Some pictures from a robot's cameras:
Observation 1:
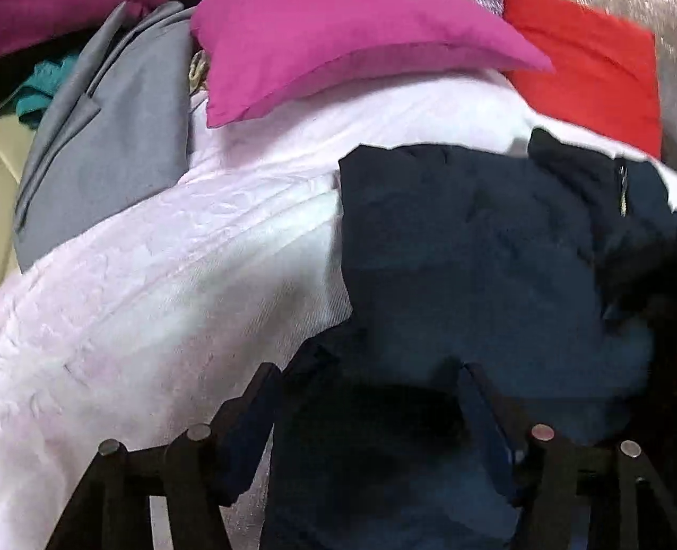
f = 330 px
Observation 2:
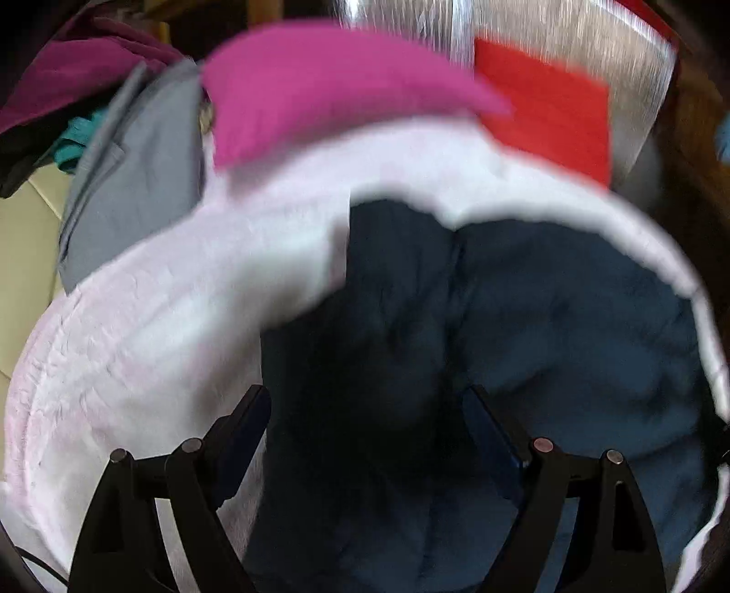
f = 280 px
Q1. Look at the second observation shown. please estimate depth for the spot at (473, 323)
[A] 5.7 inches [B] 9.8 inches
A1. A

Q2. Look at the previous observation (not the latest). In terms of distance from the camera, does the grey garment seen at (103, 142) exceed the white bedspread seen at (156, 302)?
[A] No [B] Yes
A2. B

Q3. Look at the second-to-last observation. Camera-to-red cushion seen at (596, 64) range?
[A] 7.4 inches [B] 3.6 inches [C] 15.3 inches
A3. C

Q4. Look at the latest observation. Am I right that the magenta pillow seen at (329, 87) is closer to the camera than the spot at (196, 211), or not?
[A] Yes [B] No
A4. A

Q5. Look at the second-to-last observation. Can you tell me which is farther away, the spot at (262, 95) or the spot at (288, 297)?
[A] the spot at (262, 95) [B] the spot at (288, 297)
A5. A

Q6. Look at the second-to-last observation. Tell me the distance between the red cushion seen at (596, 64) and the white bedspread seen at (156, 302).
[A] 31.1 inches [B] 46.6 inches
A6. A

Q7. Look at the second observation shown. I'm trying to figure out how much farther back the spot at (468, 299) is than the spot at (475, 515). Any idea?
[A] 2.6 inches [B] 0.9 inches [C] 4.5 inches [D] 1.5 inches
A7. A

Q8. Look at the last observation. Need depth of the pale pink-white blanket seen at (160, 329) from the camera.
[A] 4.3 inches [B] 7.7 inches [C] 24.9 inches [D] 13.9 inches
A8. B

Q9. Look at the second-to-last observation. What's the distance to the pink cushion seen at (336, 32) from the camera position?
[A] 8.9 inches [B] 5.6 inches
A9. A

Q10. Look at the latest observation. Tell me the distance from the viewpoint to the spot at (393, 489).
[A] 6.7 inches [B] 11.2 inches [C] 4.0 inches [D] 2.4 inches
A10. C

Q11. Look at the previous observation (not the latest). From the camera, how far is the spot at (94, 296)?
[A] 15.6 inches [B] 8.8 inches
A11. B

